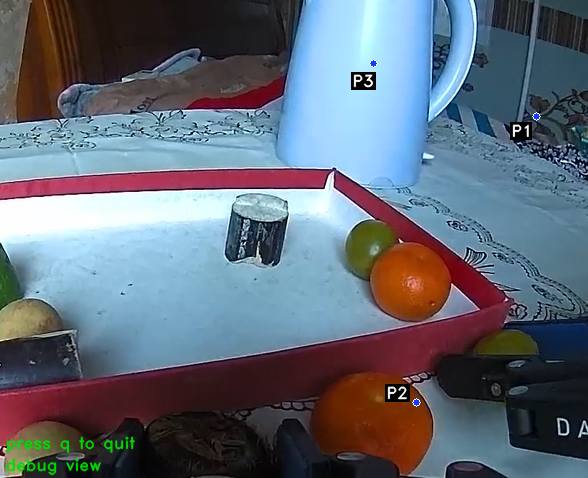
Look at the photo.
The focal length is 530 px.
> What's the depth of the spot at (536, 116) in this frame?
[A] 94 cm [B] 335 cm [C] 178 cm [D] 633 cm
[B] 335 cm
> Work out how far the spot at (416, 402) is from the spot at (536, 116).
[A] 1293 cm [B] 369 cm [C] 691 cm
[B] 369 cm
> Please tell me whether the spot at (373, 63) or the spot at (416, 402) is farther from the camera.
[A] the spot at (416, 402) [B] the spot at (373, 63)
[B] the spot at (373, 63)
